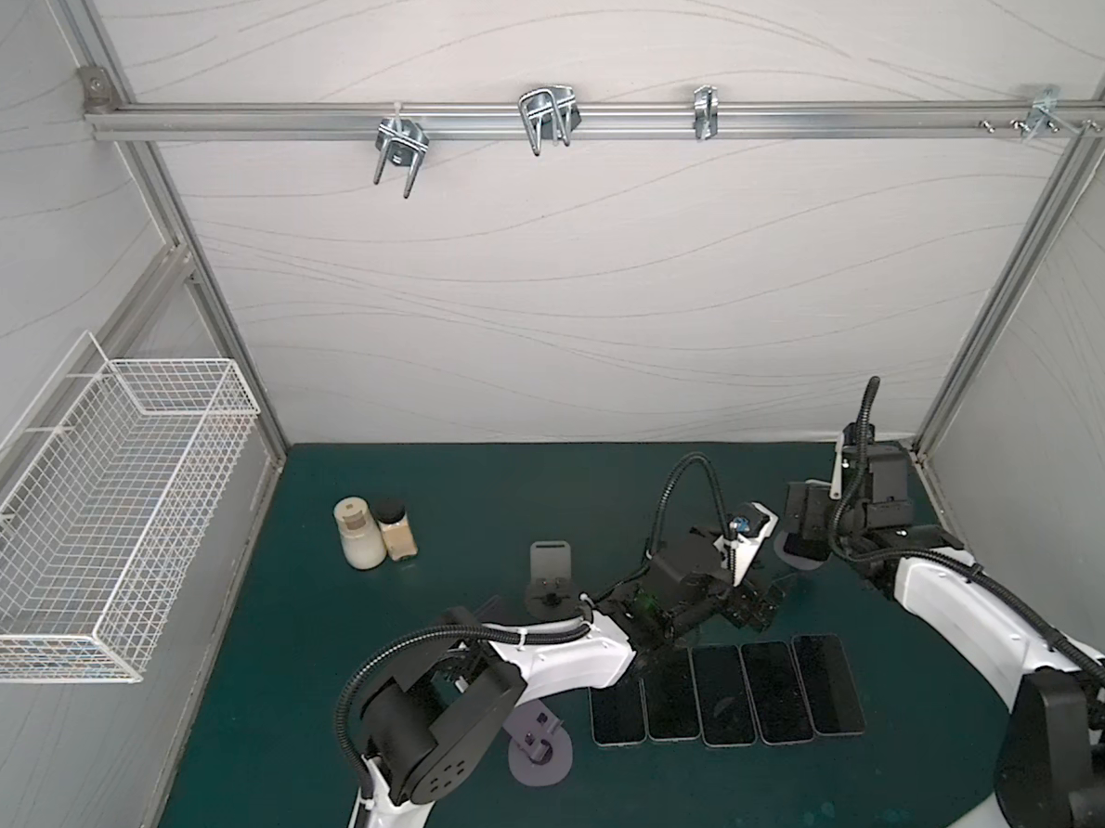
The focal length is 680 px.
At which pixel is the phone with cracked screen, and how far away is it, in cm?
(772, 671), 95.3 cm
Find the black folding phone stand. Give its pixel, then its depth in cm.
(664, 565), 68.5 cm
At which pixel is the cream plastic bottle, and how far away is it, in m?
(364, 547), 1.053 m
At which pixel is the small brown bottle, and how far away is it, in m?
(394, 522), 1.016 m
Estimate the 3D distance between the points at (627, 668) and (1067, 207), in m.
0.864
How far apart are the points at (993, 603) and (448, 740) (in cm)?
44.9
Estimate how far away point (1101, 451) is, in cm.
87.2
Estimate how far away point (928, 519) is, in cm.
117.2
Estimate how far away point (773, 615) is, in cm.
77.8
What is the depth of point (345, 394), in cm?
119.4
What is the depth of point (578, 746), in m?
0.887
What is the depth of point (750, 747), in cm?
88.7
